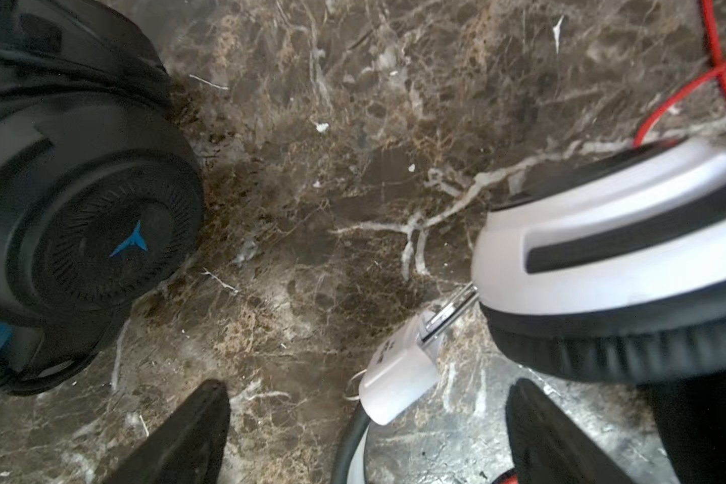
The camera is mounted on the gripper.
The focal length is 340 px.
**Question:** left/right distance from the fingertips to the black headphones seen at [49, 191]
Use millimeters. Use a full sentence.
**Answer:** For the fingers to line up with the black headphones seen at [49, 191], the hand should shift 109mm to the left.

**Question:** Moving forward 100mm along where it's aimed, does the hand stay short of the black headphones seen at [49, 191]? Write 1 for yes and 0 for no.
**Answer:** 0

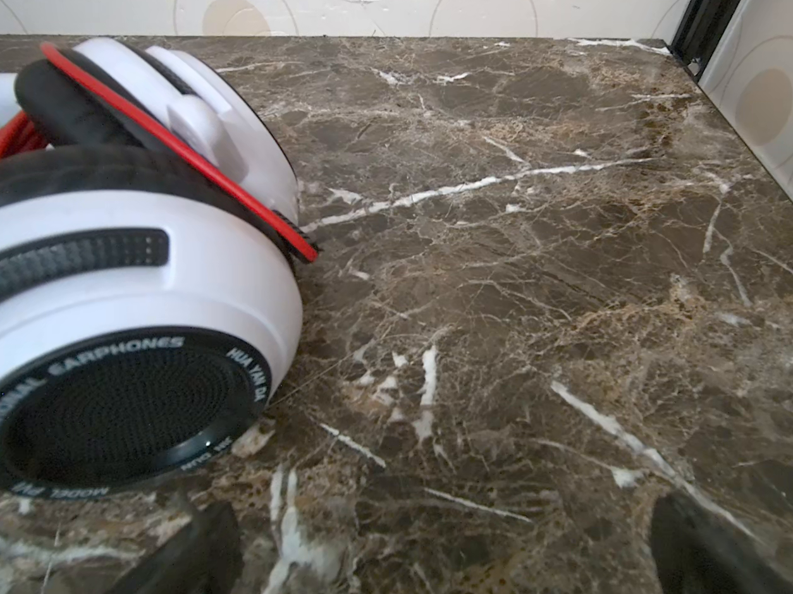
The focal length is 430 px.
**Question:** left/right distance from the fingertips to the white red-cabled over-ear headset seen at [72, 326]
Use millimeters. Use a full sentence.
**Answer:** For the fingers to line up with the white red-cabled over-ear headset, the hand should shift 81mm to the left.

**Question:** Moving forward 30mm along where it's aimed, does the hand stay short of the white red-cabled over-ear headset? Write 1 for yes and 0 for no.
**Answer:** 0

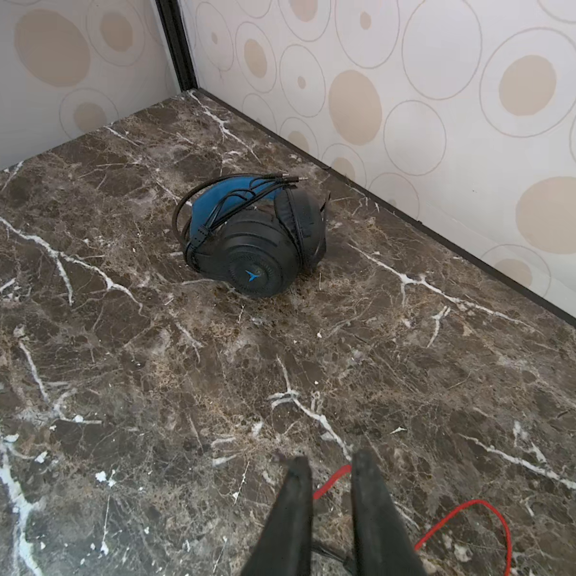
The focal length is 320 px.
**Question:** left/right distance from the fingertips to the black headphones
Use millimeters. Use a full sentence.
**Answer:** For the fingers to line up with the black headphones, the hand should shift 85mm to the left.

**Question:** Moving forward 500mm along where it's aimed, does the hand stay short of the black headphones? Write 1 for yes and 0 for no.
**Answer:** 0

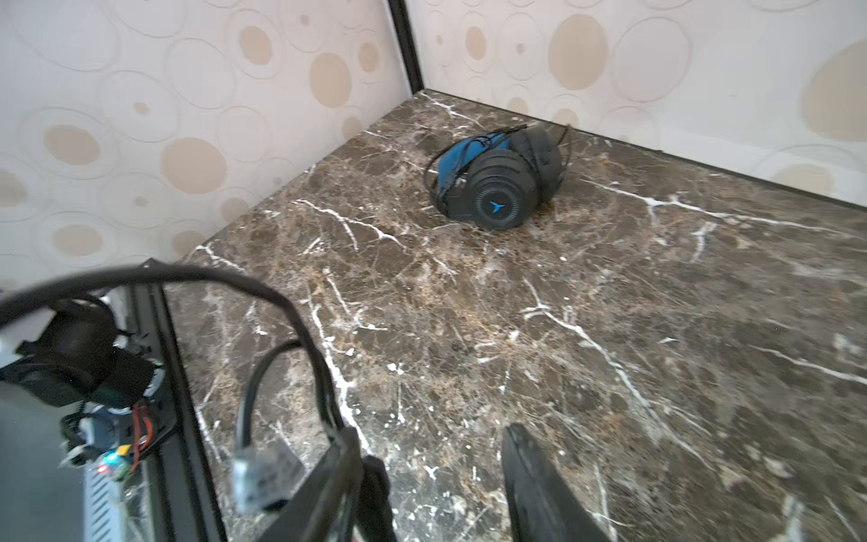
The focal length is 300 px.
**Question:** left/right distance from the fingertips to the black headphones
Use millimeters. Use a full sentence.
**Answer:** For the fingers to line up with the black headphones, the hand should shift 89mm to the right.

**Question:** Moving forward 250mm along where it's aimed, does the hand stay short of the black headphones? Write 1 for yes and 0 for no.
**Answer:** 1

